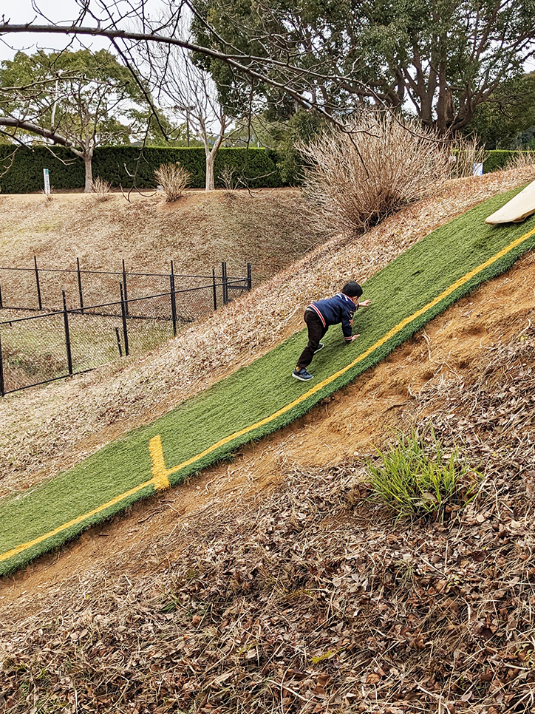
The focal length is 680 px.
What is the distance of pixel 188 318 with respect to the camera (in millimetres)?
17885

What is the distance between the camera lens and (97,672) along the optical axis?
3.87 metres

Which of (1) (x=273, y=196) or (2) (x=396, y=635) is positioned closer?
(2) (x=396, y=635)

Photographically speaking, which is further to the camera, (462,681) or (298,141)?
(298,141)

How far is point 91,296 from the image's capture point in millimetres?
20725

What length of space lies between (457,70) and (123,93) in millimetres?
18118

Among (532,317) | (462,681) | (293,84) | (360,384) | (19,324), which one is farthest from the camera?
(19,324)

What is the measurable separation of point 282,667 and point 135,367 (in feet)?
28.8

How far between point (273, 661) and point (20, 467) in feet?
19.9

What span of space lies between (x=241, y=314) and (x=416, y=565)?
321 inches

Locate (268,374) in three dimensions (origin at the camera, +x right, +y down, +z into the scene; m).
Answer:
(0.02, 0.20, 7.76)

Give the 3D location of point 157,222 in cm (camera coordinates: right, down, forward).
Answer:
(-366, -449, 2343)

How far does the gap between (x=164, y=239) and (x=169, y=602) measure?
19262mm

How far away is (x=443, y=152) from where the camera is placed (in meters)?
13.2

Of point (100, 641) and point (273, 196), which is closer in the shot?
point (100, 641)

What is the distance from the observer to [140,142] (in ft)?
11.9

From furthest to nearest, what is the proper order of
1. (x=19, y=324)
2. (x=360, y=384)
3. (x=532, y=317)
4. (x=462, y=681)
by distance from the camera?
(x=19, y=324) > (x=360, y=384) > (x=532, y=317) > (x=462, y=681)

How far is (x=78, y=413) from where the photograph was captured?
32.5ft

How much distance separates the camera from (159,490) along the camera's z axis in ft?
19.3

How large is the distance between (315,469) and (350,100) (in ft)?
8.26

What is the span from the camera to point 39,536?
6048 mm

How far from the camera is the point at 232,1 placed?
4.20 metres

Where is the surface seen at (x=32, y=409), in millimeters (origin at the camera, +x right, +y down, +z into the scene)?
(-3720, 855, 11136)
